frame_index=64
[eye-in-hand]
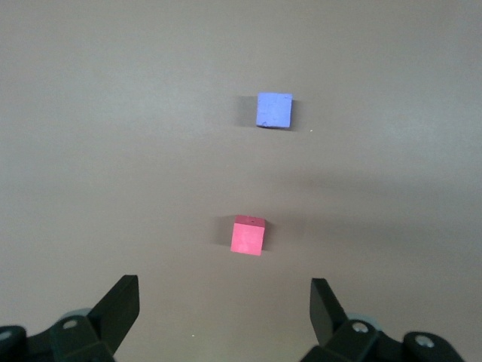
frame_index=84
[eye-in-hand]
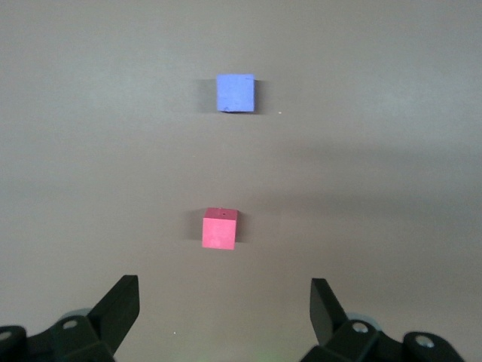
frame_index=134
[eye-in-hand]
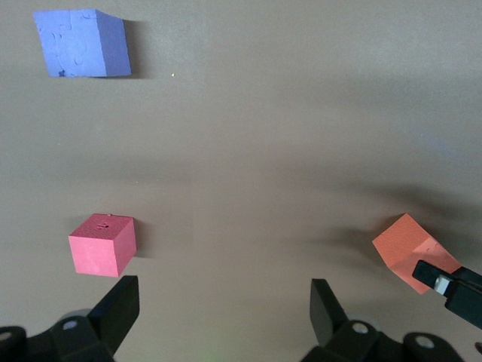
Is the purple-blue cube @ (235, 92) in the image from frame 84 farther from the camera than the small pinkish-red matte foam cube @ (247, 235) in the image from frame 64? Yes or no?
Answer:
no
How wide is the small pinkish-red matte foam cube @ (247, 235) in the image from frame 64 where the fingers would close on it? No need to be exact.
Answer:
6 centimeters
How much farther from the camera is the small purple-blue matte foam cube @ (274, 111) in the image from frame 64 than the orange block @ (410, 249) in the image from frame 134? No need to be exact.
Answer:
19 centimeters
